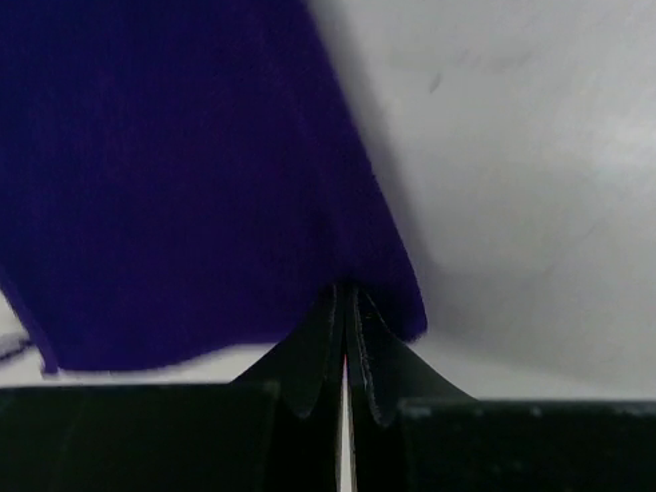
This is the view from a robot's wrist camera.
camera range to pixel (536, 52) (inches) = 4.3
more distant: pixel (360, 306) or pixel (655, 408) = pixel (360, 306)
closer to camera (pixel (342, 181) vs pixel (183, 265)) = pixel (342, 181)
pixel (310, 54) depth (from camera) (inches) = 4.9
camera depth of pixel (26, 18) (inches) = 5.6
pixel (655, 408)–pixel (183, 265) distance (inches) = 5.9
